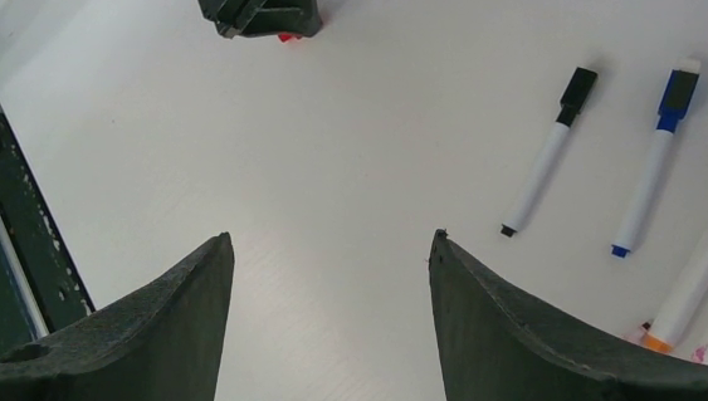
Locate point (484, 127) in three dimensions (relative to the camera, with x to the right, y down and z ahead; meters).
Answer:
(0.080, -0.045, 0.336)

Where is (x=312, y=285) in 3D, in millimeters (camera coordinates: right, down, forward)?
(-28, 57, 365)

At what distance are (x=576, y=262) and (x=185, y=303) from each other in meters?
0.25

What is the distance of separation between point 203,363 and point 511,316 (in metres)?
0.07

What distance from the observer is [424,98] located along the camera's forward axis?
0.35 meters

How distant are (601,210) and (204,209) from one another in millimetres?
273

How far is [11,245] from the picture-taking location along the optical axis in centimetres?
49.2

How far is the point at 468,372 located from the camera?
4.37 inches

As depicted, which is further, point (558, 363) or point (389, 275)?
point (389, 275)

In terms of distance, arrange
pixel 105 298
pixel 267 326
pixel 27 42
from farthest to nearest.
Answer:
pixel 27 42
pixel 105 298
pixel 267 326

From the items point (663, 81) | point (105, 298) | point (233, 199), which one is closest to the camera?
point (663, 81)

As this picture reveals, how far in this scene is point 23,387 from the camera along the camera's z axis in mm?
50

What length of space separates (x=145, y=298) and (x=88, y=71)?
464 mm

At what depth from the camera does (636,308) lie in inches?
11.35

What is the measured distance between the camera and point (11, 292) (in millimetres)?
475

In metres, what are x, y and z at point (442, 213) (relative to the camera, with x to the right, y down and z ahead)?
(0.054, 0.008, 0.338)

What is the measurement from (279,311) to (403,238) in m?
0.10

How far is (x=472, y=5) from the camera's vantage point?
1.155 ft

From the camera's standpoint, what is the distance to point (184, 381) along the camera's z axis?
0.10 meters

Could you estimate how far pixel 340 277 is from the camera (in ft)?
1.17

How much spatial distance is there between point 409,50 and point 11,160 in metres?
0.40

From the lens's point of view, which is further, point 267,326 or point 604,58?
point 267,326

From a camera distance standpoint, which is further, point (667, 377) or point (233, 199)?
point (233, 199)
